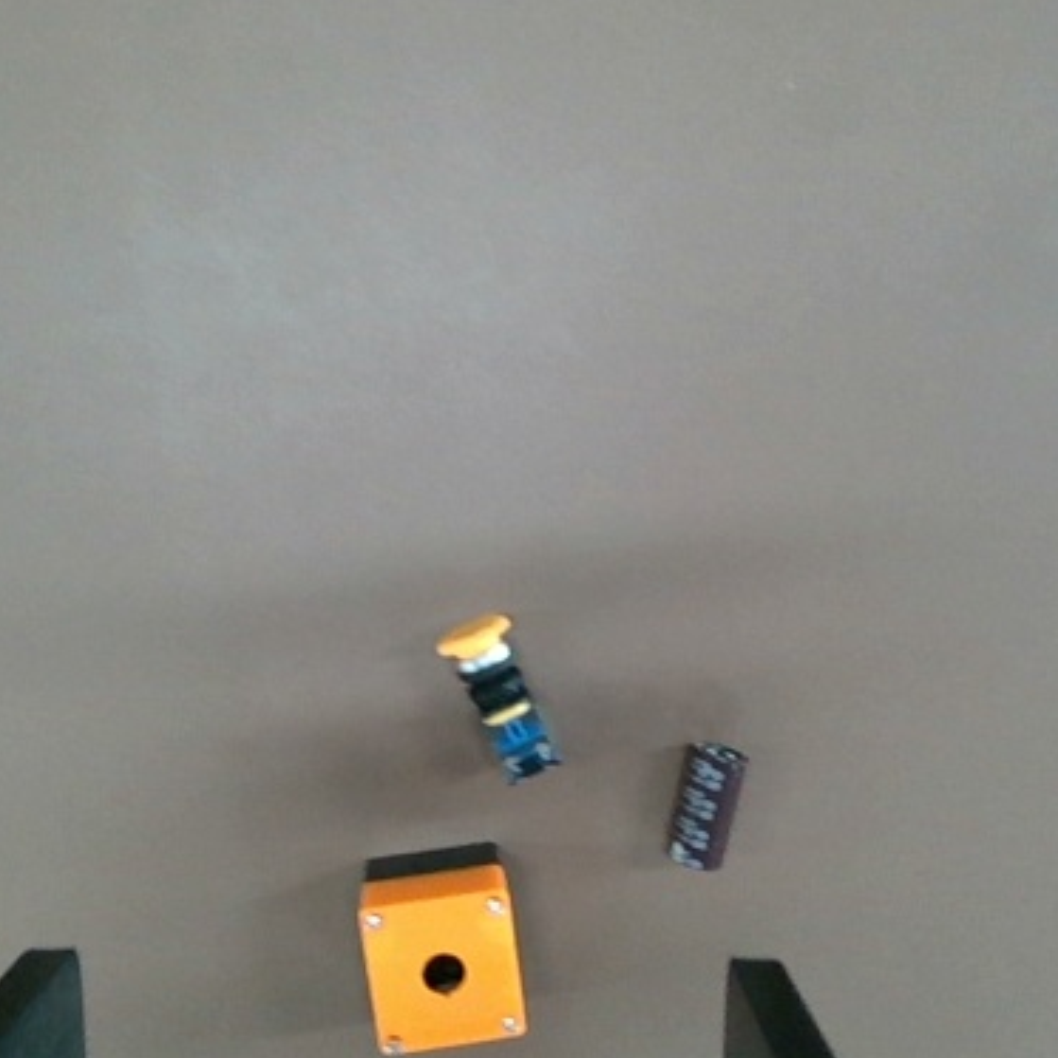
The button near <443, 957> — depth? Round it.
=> 54 centimeters or so.
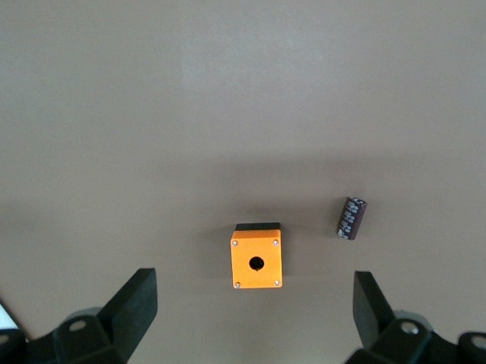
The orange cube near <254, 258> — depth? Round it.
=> 49 centimeters or so.
